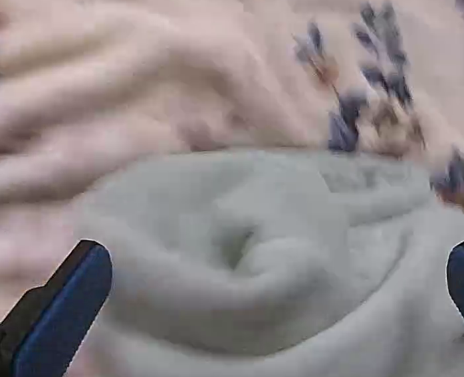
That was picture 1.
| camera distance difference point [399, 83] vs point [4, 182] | 0.109 m. |
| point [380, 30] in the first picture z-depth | 0.289 m. |
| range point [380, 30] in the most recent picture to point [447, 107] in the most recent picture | 0.100 m. |
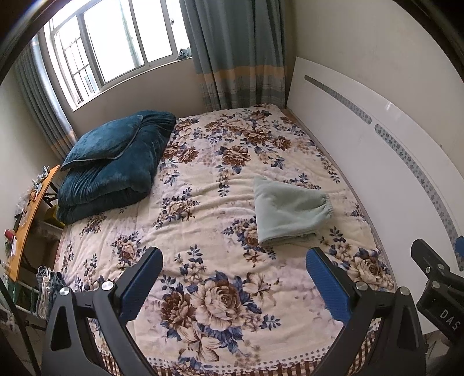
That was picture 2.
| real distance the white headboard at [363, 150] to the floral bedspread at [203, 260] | 0.903 m. |
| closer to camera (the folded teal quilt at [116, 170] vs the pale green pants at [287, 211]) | The pale green pants. |
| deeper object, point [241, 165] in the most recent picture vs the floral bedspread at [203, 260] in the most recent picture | Point [241, 165] in the most recent picture. |
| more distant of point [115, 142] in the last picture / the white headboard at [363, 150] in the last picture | Point [115, 142] in the last picture. |
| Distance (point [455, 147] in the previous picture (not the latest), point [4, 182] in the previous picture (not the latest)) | 0.352 m. |
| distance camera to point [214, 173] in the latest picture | 0.894 m. |
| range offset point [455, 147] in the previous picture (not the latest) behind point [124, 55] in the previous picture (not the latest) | 0.116 m. |
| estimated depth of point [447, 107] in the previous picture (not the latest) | 0.323 m. |
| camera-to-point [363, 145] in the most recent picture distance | 0.689 m. |
